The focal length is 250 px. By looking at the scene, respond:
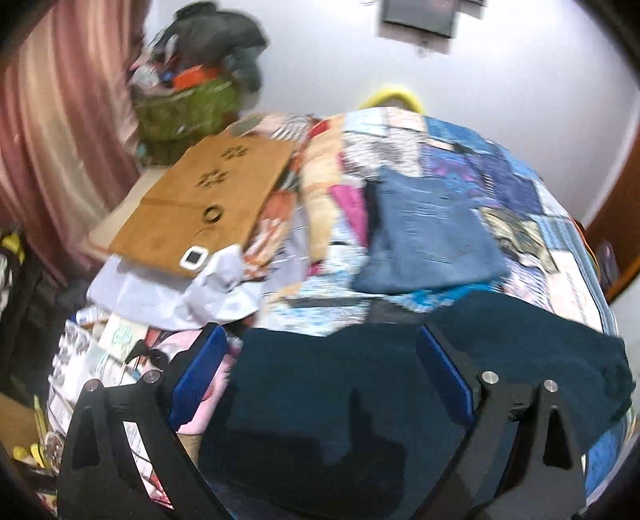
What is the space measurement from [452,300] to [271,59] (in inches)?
63.72

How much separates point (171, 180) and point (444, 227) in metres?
0.656

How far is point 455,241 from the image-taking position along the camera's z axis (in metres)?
0.374

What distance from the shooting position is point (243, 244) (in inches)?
17.13

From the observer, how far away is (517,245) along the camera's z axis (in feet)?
1.248

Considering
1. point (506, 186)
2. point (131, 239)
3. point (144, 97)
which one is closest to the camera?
point (131, 239)

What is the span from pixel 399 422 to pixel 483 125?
1.745 metres

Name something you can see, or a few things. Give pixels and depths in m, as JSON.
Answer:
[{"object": "folded blue denim garment", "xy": [432, 236], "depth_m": 0.390}, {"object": "patchwork quilt", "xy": [500, 180], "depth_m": 0.574}, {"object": "flat cardboard sheet", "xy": [203, 200], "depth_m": 0.498}]

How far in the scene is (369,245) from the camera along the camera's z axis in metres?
0.412

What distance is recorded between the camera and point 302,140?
741mm

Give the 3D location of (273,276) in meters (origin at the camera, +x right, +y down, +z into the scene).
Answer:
(-0.083, 0.032, 0.428)

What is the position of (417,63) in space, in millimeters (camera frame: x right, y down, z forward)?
(559, -1132, 1013)

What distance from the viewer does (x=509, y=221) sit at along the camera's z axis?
1.356ft

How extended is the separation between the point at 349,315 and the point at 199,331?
0.265 metres

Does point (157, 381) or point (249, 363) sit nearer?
point (157, 381)

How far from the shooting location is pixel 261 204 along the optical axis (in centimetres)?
50.5

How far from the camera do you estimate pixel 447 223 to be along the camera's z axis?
0.411 m

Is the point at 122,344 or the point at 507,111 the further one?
the point at 507,111
